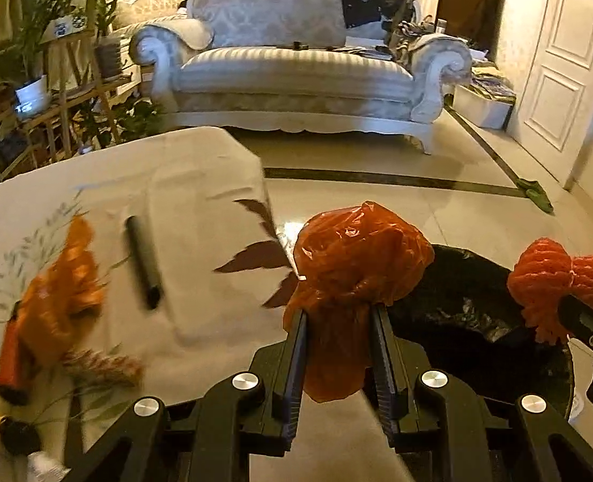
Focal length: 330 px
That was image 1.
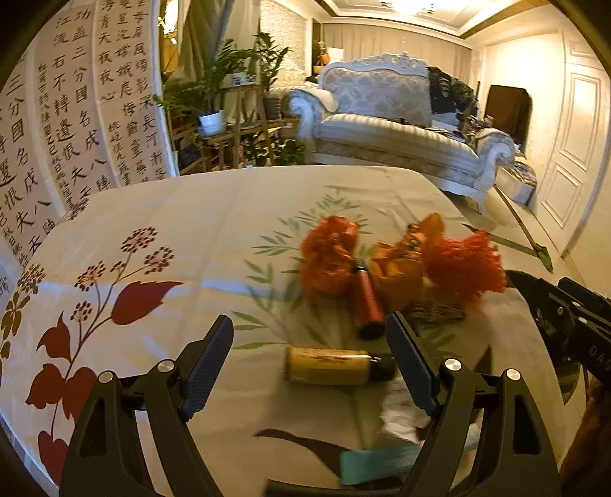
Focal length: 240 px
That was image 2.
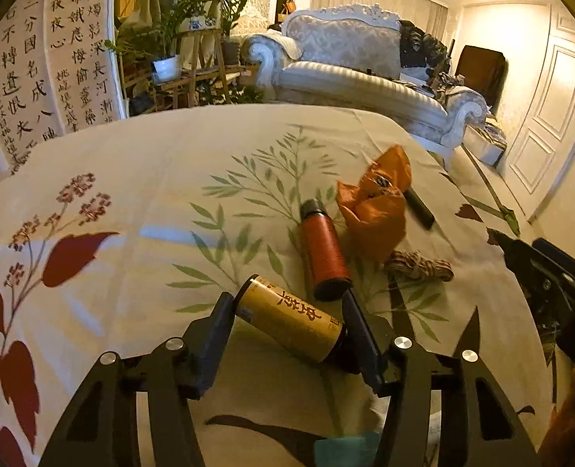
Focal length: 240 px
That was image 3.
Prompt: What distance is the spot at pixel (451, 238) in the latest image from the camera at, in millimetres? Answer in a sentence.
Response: From the lens, the spot at pixel (451, 238) in the latest image is about 181mm away.

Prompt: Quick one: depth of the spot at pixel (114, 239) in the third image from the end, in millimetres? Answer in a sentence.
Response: The photo places the spot at pixel (114, 239) in the third image from the end at a depth of 244mm.

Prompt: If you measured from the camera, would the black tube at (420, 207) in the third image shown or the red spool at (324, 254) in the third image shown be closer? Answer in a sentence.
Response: Of the black tube at (420, 207) in the third image shown and the red spool at (324, 254) in the third image shown, the lower depth value goes to the red spool.

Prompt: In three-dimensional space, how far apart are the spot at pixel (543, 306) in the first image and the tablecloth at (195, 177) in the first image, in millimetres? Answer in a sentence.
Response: The segment joining the spot at pixel (543, 306) in the first image and the tablecloth at (195, 177) in the first image has a length of 307mm.

